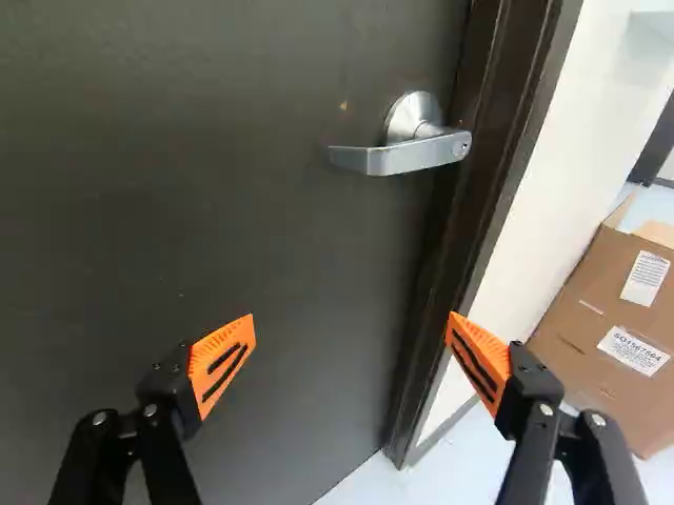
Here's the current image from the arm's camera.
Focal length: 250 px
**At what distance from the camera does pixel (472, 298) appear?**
16.0 inches

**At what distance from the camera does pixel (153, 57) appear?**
6.1 inches

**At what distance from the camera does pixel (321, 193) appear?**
10.6 inches

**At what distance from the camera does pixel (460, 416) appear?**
36.3 inches

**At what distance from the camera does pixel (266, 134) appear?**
8.4 inches

